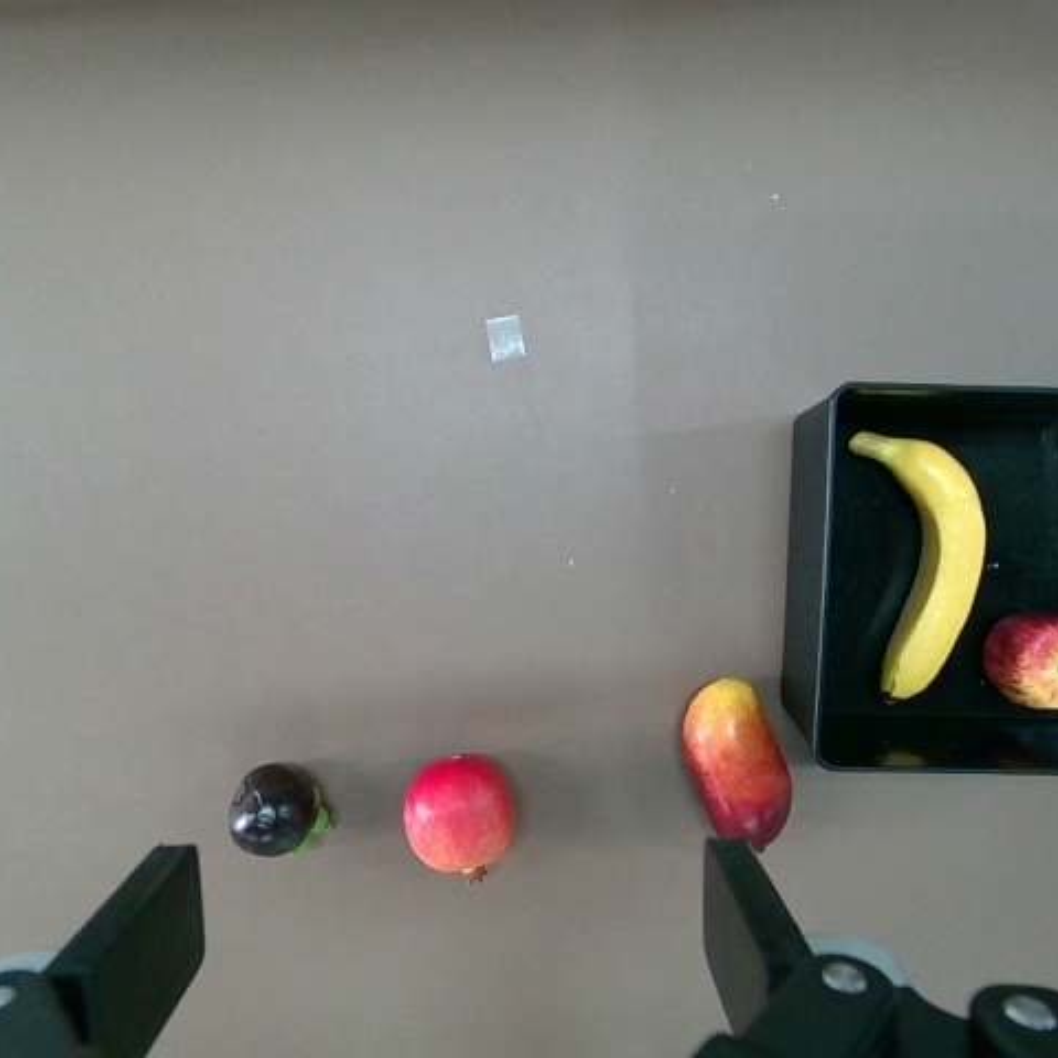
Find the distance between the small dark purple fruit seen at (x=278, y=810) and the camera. 58.3 cm
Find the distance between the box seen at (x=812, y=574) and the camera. 55.1 cm
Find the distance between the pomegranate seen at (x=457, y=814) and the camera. 56.8 cm
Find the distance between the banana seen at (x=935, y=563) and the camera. 58.7 cm
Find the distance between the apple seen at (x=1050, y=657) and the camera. 56.2 cm
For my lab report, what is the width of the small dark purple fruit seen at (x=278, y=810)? 6.5 cm
